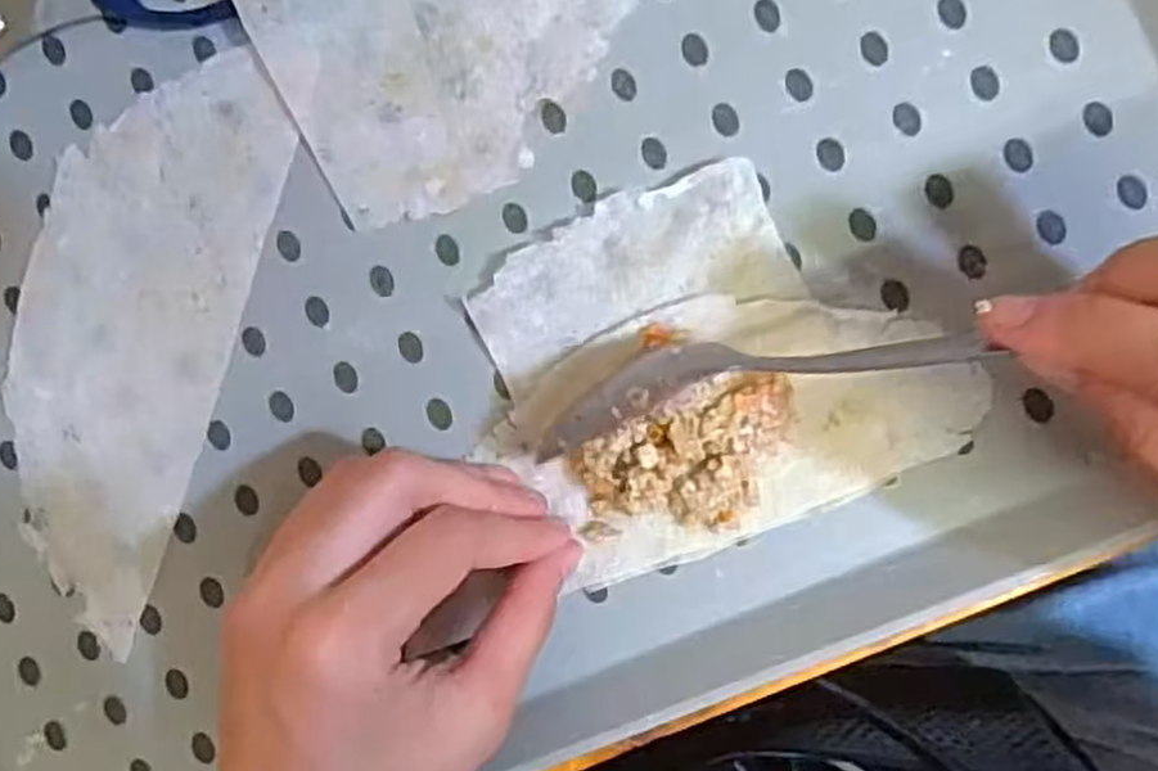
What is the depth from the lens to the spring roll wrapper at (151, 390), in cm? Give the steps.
Opposite edges: (252, 54), (78, 619)
Actual size across the view ≈ 17.4 cm
Size in pixels = √((252 - 78)² + (619 - 54)²) = 591 px
Focal length ≈ 970 px
Distance from the camera = focal length · actual size / size in pixels = 970 · 17.4 / 591 = 28.6 cm
